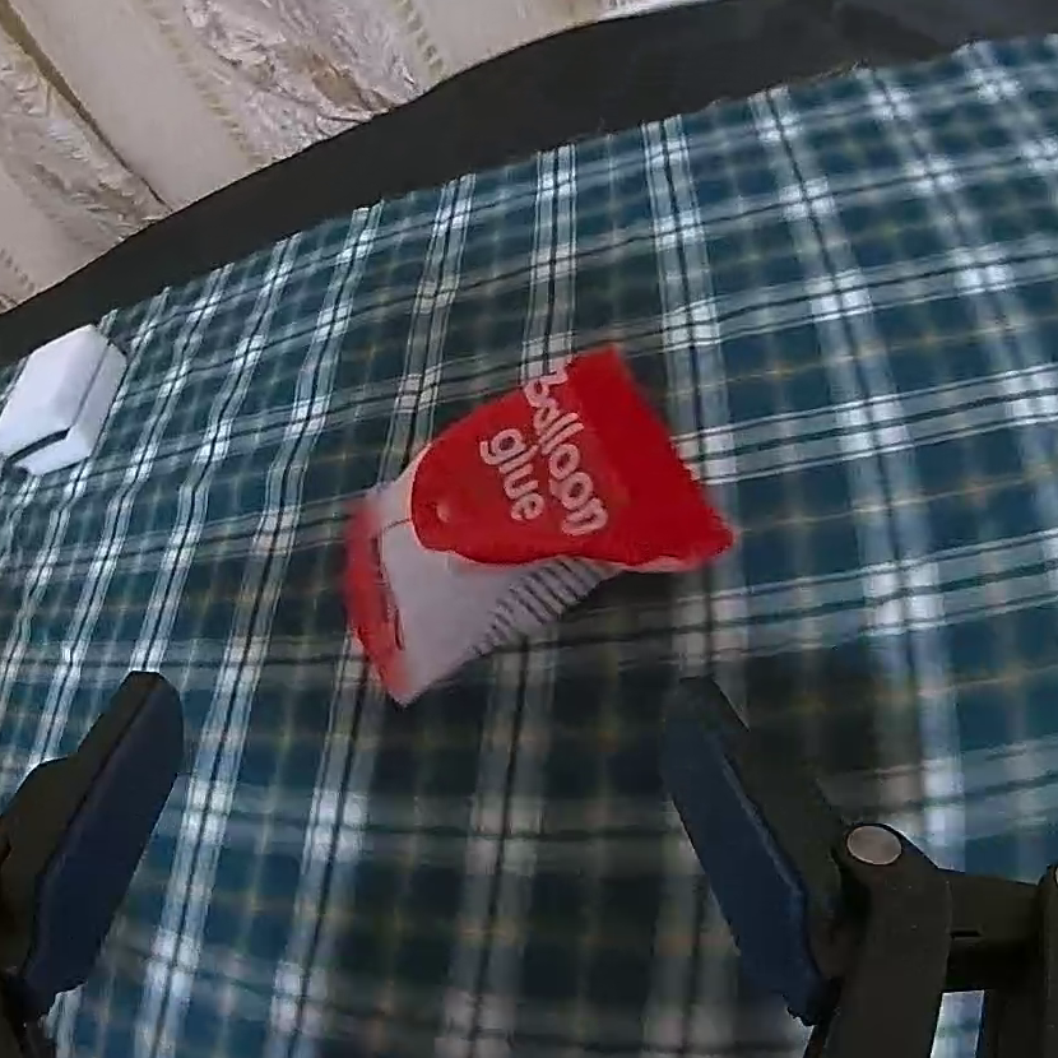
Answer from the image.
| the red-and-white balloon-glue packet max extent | 7.4 centimetres |
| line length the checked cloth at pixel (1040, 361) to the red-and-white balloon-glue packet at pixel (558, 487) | 11.2 centimetres |
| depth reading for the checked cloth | 12.8 centimetres |
